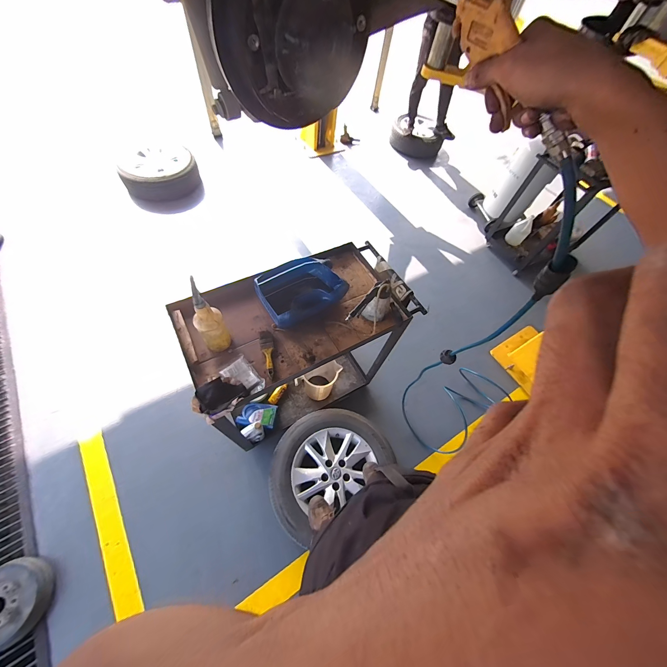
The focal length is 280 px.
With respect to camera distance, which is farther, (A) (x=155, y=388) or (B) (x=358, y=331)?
(A) (x=155, y=388)

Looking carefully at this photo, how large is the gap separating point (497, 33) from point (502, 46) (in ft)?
0.040

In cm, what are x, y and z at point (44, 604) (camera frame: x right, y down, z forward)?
(-112.6, 105.5, 111.0)

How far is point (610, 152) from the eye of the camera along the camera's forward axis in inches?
10.72

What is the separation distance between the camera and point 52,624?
109.9 cm

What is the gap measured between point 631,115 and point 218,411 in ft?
3.028

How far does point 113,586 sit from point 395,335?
5.237ft

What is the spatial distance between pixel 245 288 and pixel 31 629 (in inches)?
59.17

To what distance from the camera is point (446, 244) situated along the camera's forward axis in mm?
2510

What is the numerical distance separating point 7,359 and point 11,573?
125.9 cm

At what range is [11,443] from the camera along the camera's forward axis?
147.7cm

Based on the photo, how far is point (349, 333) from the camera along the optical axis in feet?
3.551

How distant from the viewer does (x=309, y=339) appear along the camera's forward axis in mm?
1057

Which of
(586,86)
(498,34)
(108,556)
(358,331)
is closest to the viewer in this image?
(586,86)

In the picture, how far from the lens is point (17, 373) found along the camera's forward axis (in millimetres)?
1698

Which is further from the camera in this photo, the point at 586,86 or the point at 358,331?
the point at 358,331

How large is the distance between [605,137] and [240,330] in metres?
0.989

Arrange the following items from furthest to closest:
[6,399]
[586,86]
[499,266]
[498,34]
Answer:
[499,266] → [6,399] → [498,34] → [586,86]

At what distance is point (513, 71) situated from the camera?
0.909ft

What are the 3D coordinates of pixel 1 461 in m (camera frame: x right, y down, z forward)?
(-1.683, 0.646, 1.443)

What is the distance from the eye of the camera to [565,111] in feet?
0.910

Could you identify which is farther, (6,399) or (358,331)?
(6,399)

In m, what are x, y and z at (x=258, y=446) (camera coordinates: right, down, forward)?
(-0.413, 0.619, 1.565)
